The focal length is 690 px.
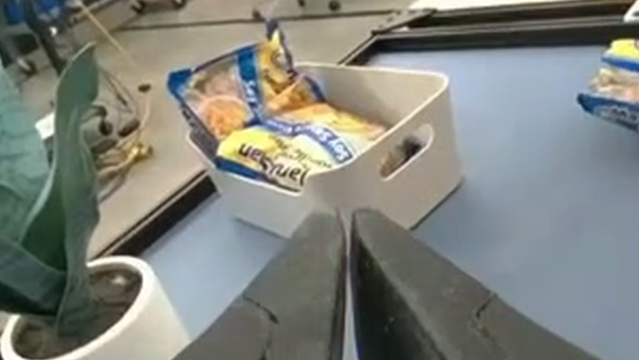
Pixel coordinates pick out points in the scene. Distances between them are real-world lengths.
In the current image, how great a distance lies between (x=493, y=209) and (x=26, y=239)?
30.4 centimetres

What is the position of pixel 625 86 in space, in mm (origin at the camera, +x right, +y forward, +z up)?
(213, 489, 66)

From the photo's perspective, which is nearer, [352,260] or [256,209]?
[352,260]

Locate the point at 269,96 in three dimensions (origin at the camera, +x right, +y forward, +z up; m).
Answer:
(-0.042, 0.567, 0.069)

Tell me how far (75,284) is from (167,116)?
123.62 inches

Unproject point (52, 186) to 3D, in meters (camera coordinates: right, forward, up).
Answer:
(-0.134, 0.340, -0.003)

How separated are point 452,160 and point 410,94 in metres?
0.061

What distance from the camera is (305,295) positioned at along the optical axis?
0.076 m

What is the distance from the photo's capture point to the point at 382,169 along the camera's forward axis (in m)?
0.491

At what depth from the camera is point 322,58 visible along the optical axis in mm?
3351

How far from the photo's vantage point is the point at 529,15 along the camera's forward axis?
0.736 metres

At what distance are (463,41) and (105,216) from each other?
7.251ft

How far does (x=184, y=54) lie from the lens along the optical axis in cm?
419.7

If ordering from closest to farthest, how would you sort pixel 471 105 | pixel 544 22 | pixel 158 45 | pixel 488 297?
pixel 488 297 → pixel 471 105 → pixel 544 22 → pixel 158 45

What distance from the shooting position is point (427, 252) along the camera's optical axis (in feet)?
0.295

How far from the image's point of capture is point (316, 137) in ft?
1.683

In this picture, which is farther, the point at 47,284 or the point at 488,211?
the point at 488,211

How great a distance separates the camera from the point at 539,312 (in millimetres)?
397

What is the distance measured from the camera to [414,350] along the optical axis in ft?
0.235

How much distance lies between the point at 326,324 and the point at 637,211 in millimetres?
418

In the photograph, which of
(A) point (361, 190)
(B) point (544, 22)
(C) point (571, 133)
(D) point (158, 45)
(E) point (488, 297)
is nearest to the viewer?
(E) point (488, 297)

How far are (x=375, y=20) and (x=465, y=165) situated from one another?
10.387 ft

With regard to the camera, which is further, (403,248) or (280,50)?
(280,50)
